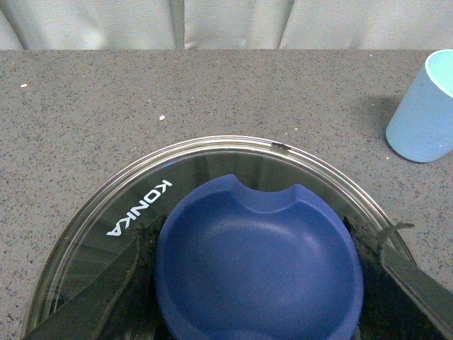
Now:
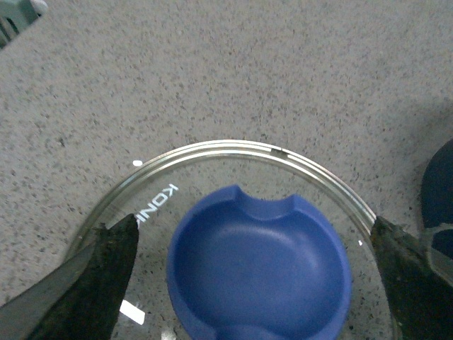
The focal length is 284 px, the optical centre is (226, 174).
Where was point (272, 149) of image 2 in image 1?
moved
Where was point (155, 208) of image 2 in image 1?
moved
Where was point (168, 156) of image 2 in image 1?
moved
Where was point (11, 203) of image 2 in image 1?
out of view
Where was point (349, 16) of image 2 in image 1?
[90, 101]
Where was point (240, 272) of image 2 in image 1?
moved
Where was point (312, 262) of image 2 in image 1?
moved
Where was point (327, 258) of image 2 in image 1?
moved
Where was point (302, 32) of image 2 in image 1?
[33, 138]
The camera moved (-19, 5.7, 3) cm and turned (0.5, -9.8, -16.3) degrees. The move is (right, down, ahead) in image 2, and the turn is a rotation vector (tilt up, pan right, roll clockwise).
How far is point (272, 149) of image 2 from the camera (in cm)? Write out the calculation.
Match in image 1: it moved, so can't triangulate
Depth ≈ 17.6 cm
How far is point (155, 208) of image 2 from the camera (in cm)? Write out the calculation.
Match in image 1: it moved, so can't triangulate
Depth ≈ 15.3 cm
